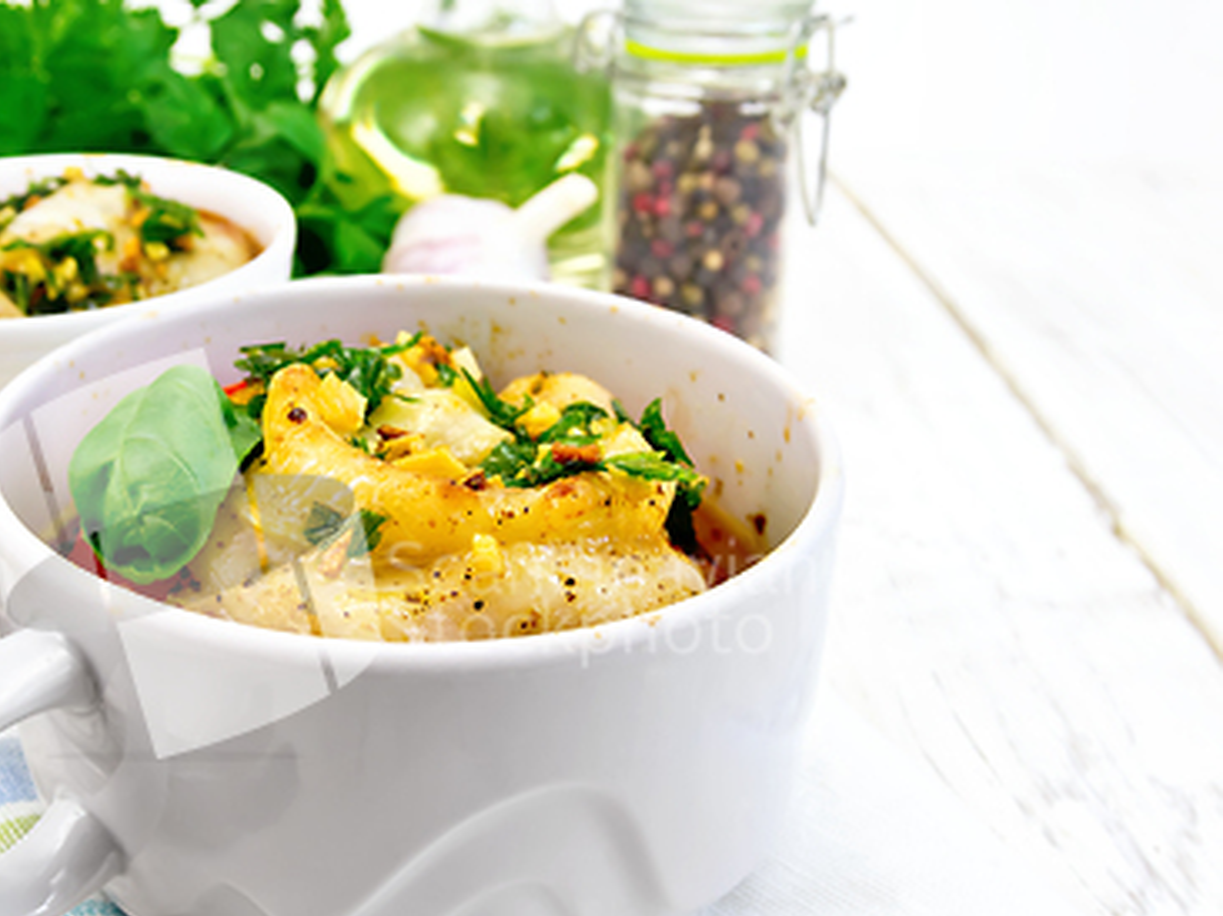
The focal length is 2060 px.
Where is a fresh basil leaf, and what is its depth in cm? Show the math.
Location: (155, 476)
Opposite edges: (118, 573), (195, 369)
Span in pixels = sqrt((195 - 118)**2 + (573 - 369)**2) = 218 px
Actual span ~ 3.3 cm
Depth = focal length * actual span / span in pixels = 2060 * 3.3 / 218 = 31.2 cm
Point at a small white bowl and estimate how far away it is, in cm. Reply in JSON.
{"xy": [369, 733], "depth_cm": 27.1}
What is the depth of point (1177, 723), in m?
0.395
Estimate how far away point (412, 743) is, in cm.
27.1
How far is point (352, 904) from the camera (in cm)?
28.6
